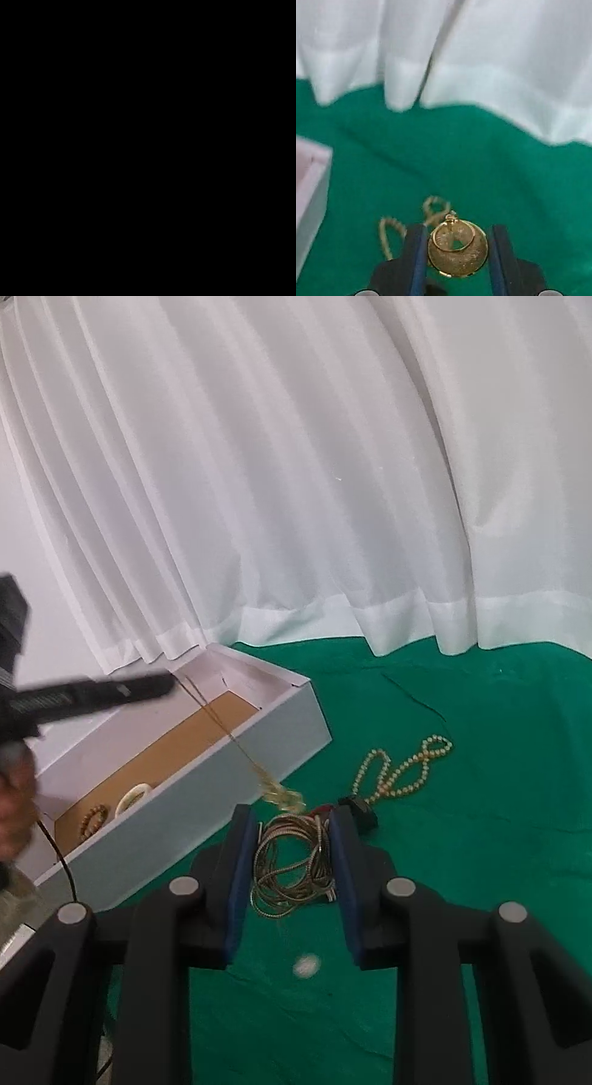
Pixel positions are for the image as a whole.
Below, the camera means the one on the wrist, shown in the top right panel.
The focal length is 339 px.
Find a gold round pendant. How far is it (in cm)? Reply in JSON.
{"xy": [458, 251], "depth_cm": 11.2}
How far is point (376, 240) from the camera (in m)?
0.370
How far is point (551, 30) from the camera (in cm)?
55.8
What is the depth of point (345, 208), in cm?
38.6
